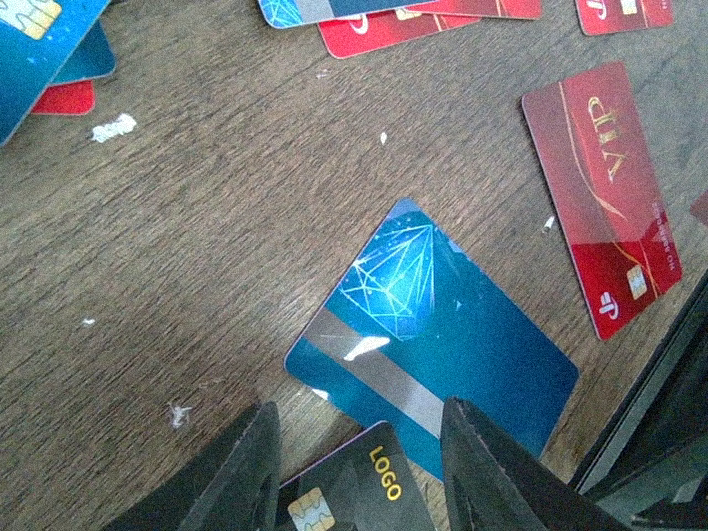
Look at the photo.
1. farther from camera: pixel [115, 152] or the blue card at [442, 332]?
the blue card at [442, 332]
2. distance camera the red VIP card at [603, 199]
147 mm
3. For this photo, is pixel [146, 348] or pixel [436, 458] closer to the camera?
pixel [146, 348]
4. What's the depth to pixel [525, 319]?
131 mm
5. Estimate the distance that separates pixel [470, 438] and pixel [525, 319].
67 mm
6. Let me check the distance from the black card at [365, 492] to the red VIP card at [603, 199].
121 mm
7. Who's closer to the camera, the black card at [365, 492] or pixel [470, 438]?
pixel [470, 438]
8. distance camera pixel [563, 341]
139 mm
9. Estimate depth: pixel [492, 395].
125 mm
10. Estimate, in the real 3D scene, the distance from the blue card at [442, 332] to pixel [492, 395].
26 mm
